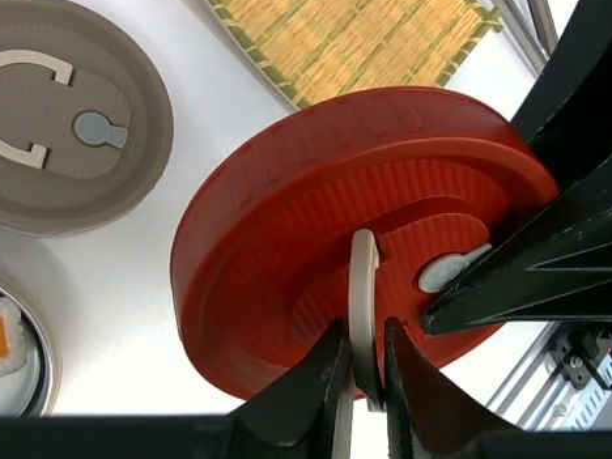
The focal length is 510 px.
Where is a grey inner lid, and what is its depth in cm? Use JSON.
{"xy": [55, 113], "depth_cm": 24.7}
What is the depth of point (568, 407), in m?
0.537
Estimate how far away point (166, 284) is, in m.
0.332
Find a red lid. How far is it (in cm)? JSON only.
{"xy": [424, 168], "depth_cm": 11.8}
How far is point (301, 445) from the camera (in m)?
0.062
